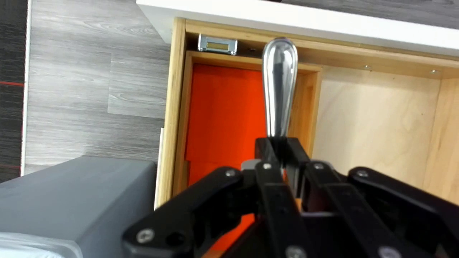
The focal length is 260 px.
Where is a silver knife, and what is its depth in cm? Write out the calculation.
Position in the image: (279, 85)
Edges: (280, 38), (280, 137)
Apparent span = 137 - 38 = 99 px
Actual span ≈ 6.0 cm
Distance = focal length · actual span / apparent span = 260 · 6.0 / 99 = 15.8 cm
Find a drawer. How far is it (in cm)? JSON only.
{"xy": [380, 114], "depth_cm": 37.2}
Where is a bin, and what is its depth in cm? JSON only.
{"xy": [36, 247], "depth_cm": 36.2}
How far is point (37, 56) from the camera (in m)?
0.982
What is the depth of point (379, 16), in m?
1.099
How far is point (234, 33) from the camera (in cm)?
26.4
